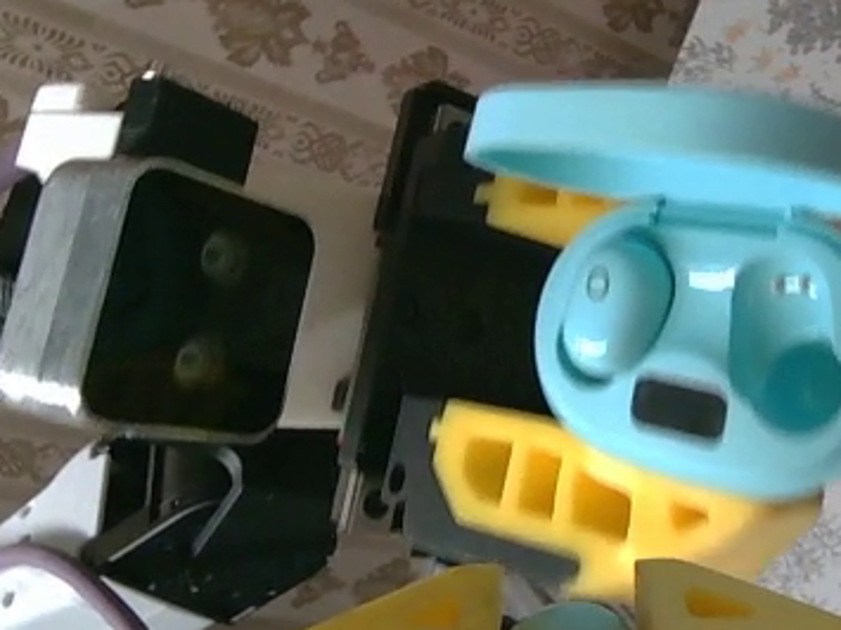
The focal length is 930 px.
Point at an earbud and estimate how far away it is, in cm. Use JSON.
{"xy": [624, 287], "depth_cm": 13.6}
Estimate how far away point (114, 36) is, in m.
0.616
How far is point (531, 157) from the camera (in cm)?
13.4
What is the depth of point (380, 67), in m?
0.702
